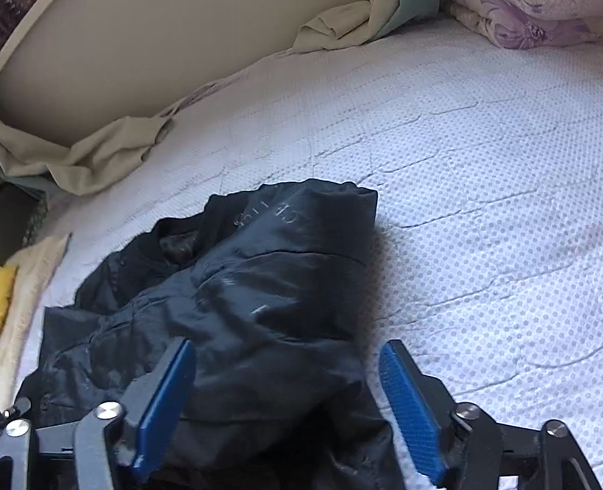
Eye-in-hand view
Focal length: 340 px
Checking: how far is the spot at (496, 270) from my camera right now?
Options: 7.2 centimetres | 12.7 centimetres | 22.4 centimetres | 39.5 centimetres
22.4 centimetres
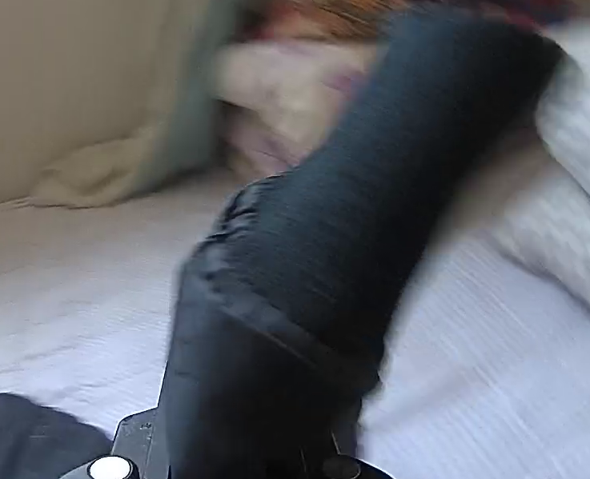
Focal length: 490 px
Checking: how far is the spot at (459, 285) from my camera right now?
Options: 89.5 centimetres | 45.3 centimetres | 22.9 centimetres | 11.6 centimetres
45.3 centimetres
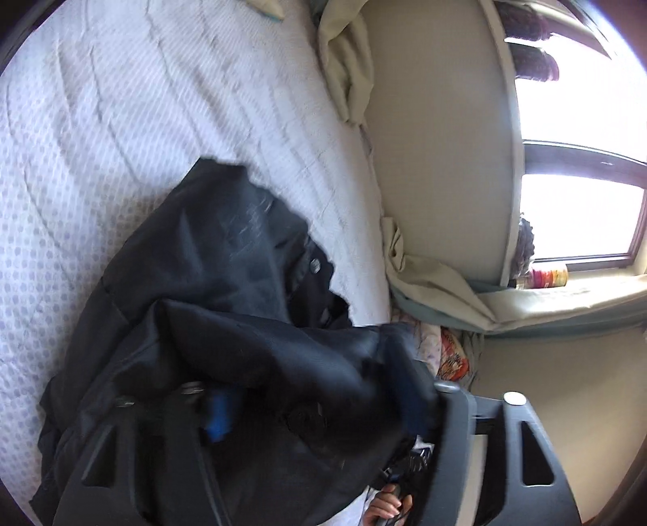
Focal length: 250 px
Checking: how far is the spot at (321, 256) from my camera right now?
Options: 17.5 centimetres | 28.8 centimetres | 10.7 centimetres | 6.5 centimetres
28.8 centimetres
